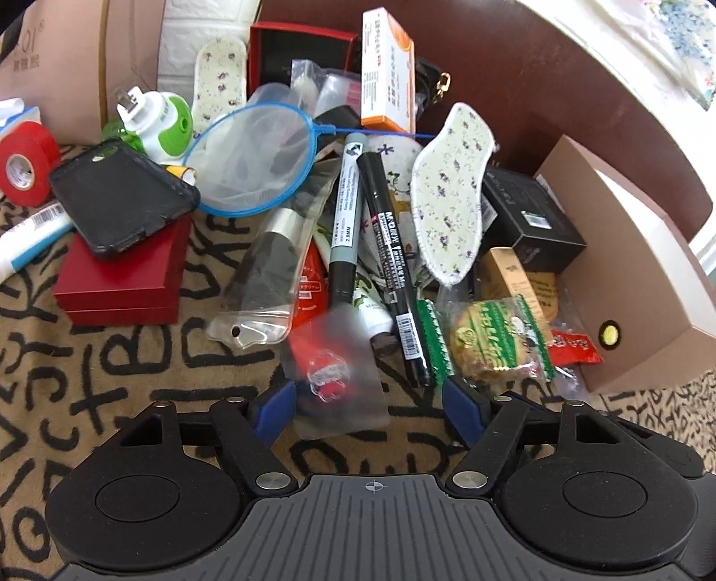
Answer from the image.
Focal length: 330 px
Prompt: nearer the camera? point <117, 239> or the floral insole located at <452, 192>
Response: point <117, 239>

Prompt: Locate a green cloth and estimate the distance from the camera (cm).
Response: The camera can't see the green cloth from here.

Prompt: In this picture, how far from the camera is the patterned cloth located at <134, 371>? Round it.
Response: 14 cm

